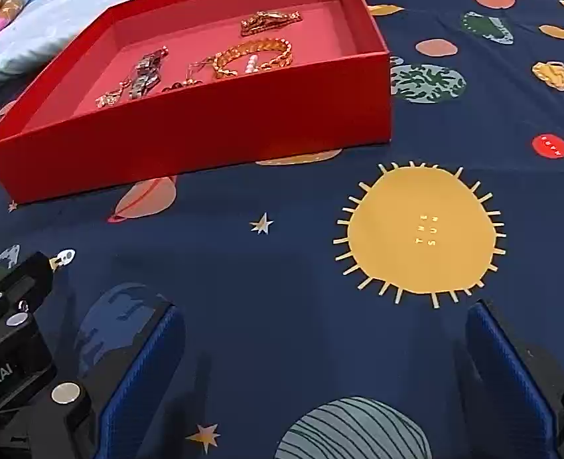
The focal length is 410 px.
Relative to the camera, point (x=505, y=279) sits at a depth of 13.8 cm.
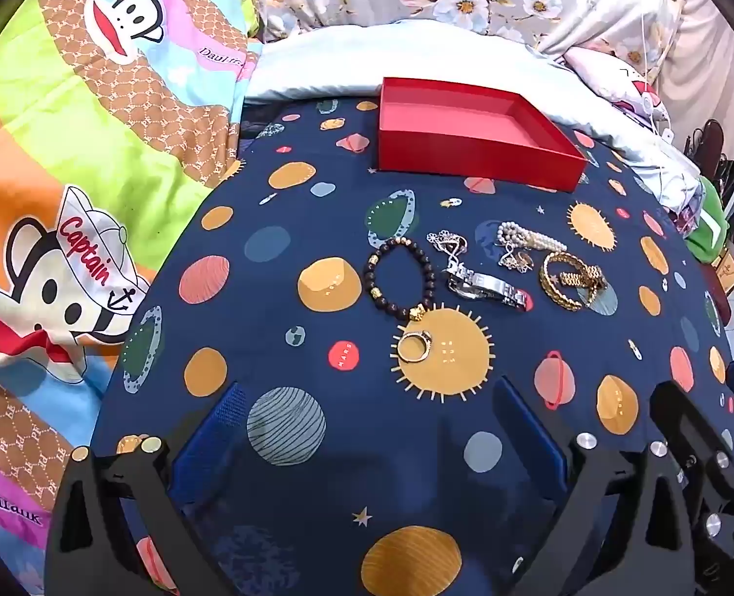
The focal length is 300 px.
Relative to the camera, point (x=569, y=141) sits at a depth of 27.2 cm.
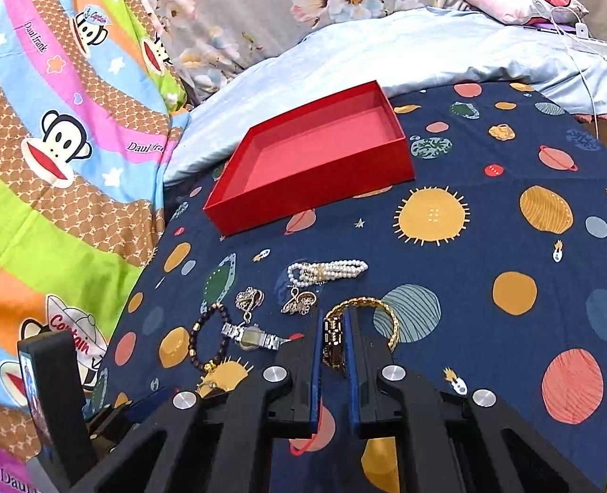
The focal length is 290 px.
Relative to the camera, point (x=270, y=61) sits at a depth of 102.6 cm.
